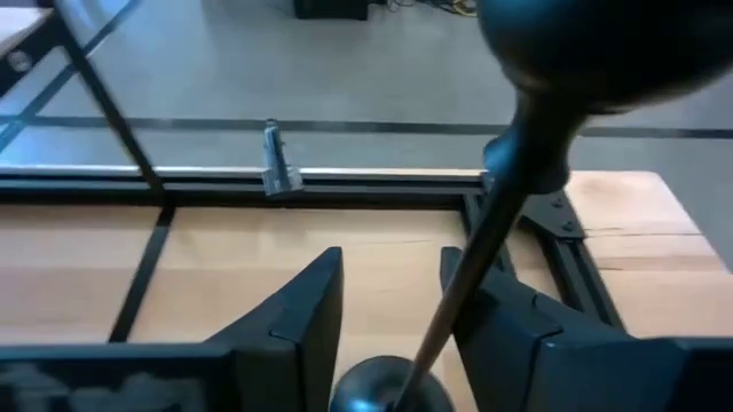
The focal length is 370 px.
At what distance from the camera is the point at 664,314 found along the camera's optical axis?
0.754 ft

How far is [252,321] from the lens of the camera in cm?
6.5

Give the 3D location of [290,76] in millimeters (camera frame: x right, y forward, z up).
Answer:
(-364, 1844, 635)

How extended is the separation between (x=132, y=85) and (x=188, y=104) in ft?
1.115

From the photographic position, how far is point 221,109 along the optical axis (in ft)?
5.458

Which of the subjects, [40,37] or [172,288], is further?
[172,288]

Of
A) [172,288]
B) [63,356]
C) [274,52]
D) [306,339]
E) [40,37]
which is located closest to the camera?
[63,356]

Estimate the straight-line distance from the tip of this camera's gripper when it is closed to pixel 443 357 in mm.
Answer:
136

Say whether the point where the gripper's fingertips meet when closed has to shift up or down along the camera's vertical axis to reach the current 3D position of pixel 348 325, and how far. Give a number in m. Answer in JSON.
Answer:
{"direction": "down", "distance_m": 0.056}

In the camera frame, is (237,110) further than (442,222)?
Yes

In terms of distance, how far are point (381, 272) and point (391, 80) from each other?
1.732 meters

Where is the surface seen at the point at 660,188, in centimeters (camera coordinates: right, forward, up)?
(24.4, 30.5, 1.3)

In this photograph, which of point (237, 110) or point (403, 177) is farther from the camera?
point (237, 110)

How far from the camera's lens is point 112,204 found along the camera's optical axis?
0.282 m

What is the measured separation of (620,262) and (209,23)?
8.034 feet

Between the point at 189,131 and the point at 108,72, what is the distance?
0.677 metres

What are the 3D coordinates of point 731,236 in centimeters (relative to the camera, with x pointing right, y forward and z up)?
(129.0, 129.9, -11.2)

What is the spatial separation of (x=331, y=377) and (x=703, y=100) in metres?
2.466

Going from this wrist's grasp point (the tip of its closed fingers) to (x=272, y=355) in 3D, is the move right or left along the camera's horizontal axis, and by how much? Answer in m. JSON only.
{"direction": "left", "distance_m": 0.022}

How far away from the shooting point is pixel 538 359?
6.1 centimetres

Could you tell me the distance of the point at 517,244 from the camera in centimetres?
26.4

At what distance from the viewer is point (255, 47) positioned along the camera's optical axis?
6.572 feet

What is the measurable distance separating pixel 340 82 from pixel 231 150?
0.648 metres

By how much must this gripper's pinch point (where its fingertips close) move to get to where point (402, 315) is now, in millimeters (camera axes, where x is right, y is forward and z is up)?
(13, 124, -51)

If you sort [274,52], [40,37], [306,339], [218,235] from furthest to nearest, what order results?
[274,52] > [218,235] > [40,37] > [306,339]

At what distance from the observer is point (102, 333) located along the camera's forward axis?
0.221 meters

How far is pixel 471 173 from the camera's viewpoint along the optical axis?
29.3 centimetres
